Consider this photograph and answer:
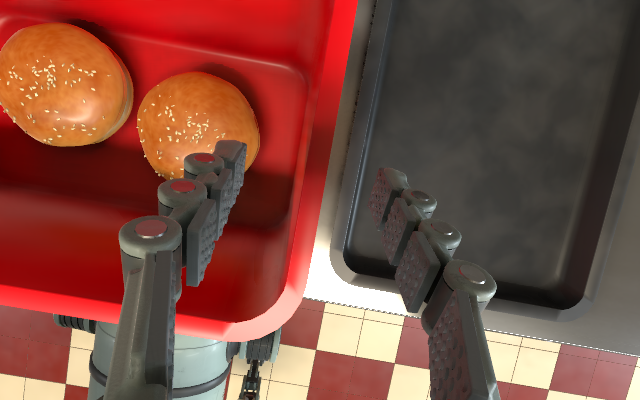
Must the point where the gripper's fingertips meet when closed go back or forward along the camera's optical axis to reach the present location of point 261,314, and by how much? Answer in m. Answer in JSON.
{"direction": "forward", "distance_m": 0.023}

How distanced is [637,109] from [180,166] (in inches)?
16.06

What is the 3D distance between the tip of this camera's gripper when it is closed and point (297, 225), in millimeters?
26

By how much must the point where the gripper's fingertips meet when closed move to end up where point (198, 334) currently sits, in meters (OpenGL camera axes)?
(-0.059, -0.074, -0.024)

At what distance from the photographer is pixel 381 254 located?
0.341 m

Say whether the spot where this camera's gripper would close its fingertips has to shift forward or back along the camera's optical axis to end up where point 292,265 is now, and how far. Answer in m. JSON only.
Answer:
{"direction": "forward", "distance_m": 0.020}

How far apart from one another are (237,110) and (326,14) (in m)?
0.122

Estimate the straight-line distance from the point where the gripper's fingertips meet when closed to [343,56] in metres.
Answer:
0.067

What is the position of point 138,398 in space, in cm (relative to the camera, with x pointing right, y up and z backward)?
(-3.2, -3.5, -5.9)

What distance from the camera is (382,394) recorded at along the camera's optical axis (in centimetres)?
131.1

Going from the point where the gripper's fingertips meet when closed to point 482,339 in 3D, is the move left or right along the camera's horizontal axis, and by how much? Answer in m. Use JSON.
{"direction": "right", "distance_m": 0.042}

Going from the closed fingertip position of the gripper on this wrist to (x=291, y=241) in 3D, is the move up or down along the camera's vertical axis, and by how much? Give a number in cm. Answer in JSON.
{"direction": "down", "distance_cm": 2.6}

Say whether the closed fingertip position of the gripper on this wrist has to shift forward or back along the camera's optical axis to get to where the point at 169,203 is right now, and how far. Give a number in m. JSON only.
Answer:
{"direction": "back", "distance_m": 0.047}

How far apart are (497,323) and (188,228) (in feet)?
1.197

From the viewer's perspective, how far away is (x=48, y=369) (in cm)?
129.0

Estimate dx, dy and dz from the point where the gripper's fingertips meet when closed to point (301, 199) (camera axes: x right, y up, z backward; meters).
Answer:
(-0.005, -0.003, -0.017)

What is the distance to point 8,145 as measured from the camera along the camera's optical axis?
12.86 inches

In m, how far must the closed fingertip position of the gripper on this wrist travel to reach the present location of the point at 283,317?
0.070

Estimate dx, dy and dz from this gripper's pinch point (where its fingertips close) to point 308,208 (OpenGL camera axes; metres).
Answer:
(-0.002, -0.008, -0.017)

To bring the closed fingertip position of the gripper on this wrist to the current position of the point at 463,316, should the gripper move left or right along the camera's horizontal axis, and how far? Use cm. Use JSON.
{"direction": "right", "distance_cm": 4.0}
